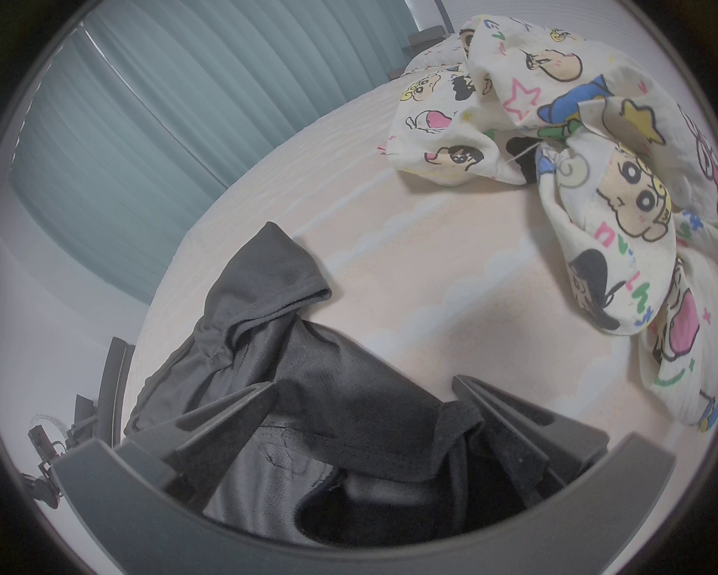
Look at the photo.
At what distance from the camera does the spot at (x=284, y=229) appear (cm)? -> About 22 centimeters.
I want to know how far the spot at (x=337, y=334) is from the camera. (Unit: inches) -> About 4 inches.
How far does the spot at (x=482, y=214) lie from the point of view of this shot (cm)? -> About 11 centimeters.
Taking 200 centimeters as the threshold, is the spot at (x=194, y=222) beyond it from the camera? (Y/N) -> N.
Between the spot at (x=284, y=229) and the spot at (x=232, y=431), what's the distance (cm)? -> About 22 centimeters.
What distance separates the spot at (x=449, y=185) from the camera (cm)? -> About 13 centimeters.
